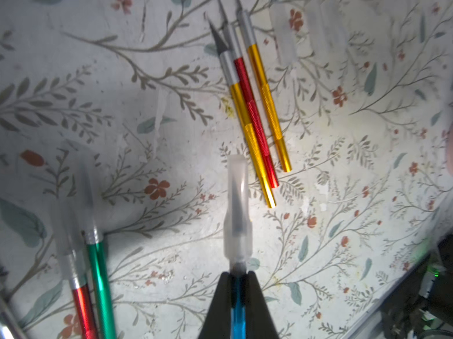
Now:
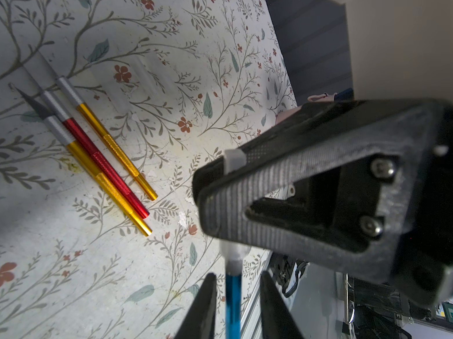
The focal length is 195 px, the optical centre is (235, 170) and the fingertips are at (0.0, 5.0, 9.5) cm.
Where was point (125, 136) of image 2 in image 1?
[279, 92]
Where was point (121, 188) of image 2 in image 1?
[262, 146]
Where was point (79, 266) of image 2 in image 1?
[209, 210]
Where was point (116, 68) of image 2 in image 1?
[292, 12]
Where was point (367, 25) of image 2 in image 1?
out of view
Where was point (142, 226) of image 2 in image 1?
[268, 196]
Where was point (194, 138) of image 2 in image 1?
[344, 116]
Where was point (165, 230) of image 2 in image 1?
[286, 209]
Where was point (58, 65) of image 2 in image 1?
out of view
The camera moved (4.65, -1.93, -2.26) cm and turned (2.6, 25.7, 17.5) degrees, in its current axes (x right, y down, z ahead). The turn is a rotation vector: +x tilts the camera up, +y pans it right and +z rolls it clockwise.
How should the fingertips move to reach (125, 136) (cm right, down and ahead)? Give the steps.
Match in image 1: (279, 92)
Lens distortion: small
Corrected for the turn = (279, 92) rotated by (-2.6, -25.7, -17.5) degrees = (167, 104)
Disparity in x = 167 - 125 = 42 px
Pixels from centre = 167 - 235 = -68 px
Depth = (focal length * move right - pixels from centre * move ahead) / disparity = (195 * 4.65 - (-68) * (-2.26)) / 42 = (906.75 - 153.68) / 42 = 753.07 / 42 = 17.9 cm
Right of the camera ≈ -10.1 cm
Down from the camera ≈ -2.9 cm
Offset = (right, down, depth) - fingertips = (-10.1, -2.9, 17.9) - (0.0, 5.0, 9.5) = (-10.1, -7.9, 8.4) cm
If I closed now, would that point be between the fingertips? no
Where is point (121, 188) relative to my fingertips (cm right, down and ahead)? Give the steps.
Match in image 1: (262, 146)
Lens distortion: small
Corrected for the turn = (262, 146) rotated by (-2.6, -25.7, -17.5) degrees = (166, 161)
Disparity in x = 166 - 121 = 45 px
Pixels from centre = 166 - 235 = -69 px
Depth = (focal length * move right - pixels from centre * move ahead) / disparity = (195 * 4.65 - (-69) * (-2.26)) / 45 = (906.75 - 155.94) / 45 = 750.81 / 45 = 16.7 cm
Right of the camera = (x - centre x) * depth / focal length = (121 - 235) * 16.7 / 195 = -9.8 cm
Down from the camera = (y - centre y) * depth / focal length = (188 - 170) * 16.7 / 195 = 1.5 cm
Offset = (right, down, depth) - fingertips = (-9.8, 1.5, 16.7) - (0.0, 5.0, 9.5) = (-9.8, -3.5, 7.2) cm
If I closed now, would that point be between the fingertips? no
